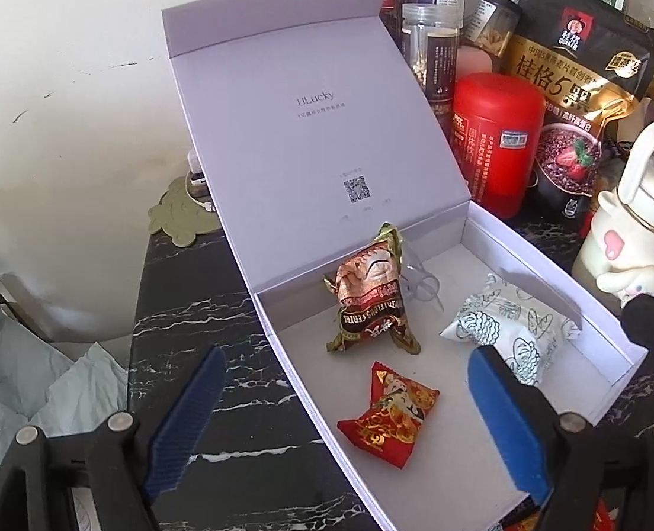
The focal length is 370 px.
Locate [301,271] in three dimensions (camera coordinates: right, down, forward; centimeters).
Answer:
(-2.0, 0.5, 27.9)

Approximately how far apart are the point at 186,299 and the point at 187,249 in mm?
77

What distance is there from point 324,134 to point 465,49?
23.8 cm

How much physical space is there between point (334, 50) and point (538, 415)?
34.0cm

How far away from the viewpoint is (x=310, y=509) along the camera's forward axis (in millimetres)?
207

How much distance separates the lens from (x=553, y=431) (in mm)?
67

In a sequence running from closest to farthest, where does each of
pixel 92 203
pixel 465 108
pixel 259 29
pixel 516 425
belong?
pixel 516 425 → pixel 259 29 → pixel 465 108 → pixel 92 203

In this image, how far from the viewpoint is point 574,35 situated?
10.92 inches

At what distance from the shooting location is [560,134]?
1.101ft

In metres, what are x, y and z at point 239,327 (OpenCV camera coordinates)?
(-0.079, 0.056, 0.320)

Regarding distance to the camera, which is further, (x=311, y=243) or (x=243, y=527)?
(x=311, y=243)

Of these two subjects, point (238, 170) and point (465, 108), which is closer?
point (238, 170)

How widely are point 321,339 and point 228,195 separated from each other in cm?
13.9

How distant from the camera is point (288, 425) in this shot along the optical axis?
25.3cm

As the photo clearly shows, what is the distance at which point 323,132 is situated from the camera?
294 mm

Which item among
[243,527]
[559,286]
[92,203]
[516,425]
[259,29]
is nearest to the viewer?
[516,425]

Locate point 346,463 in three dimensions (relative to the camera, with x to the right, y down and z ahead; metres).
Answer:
(0.010, 0.113, 0.184)

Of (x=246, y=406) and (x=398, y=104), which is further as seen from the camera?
(x=398, y=104)

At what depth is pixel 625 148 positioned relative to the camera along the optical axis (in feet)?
1.14

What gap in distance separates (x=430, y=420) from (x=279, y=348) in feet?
0.40

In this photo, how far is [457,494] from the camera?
0.656 ft

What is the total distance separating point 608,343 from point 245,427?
11.64 inches

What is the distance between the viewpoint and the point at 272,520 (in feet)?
0.66
